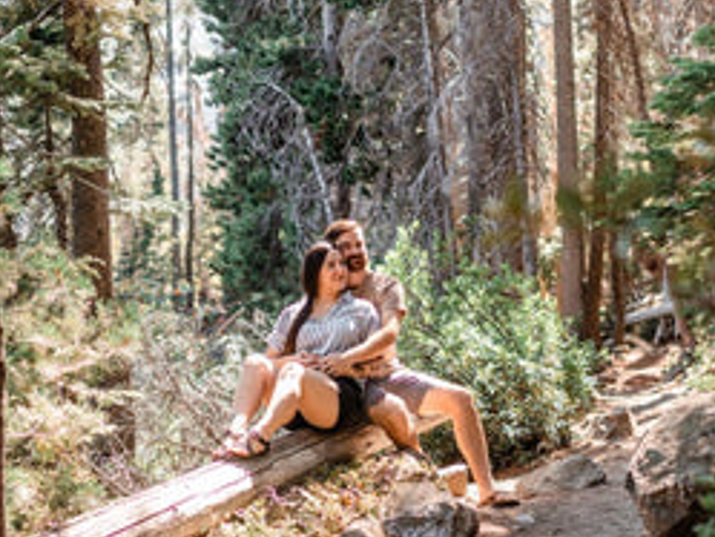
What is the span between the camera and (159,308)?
1164 cm

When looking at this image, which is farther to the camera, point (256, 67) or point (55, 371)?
point (256, 67)

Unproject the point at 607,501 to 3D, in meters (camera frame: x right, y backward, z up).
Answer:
(1.59, -6.37, -1.48)

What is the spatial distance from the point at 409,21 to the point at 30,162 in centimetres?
505

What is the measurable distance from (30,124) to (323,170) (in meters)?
4.38

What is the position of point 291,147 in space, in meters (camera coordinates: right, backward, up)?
(-0.90, -13.40, 1.63)

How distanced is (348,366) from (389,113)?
7.32m

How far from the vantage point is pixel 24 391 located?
248 inches

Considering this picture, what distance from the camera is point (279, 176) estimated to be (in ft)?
44.5

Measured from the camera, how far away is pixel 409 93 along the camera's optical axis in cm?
1263

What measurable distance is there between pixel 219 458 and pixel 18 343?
4.88 feet

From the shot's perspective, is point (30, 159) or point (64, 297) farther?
point (30, 159)

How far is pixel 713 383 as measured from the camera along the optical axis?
474 cm

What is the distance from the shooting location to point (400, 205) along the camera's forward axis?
509 inches

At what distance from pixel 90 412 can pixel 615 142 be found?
9099mm

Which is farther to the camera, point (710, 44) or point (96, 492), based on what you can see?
point (96, 492)

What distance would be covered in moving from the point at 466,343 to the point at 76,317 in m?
3.30

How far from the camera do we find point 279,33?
13.6 m

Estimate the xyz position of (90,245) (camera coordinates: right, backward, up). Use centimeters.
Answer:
(-259, -959, 22)

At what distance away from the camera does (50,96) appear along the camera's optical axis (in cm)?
853

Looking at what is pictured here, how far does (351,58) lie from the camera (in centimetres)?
1341

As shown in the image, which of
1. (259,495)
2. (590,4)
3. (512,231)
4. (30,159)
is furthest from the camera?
(590,4)

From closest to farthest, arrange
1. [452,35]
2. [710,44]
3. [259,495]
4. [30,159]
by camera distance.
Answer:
1. [710,44]
2. [259,495]
3. [30,159]
4. [452,35]
